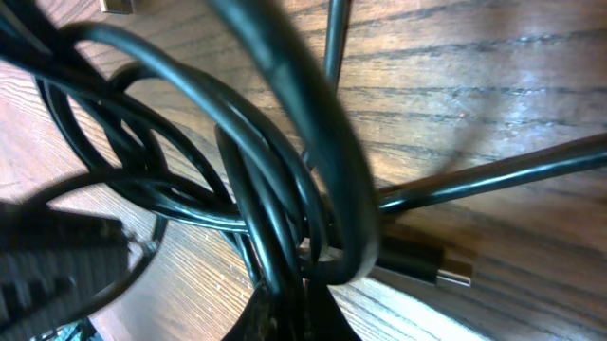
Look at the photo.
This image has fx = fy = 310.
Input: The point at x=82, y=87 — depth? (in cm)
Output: 7.8
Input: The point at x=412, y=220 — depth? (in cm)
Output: 8.0
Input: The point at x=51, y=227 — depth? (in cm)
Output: 7.9
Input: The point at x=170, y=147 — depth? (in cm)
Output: 15.4
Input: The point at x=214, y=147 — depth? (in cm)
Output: 13.0
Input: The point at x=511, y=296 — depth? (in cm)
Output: 7.0
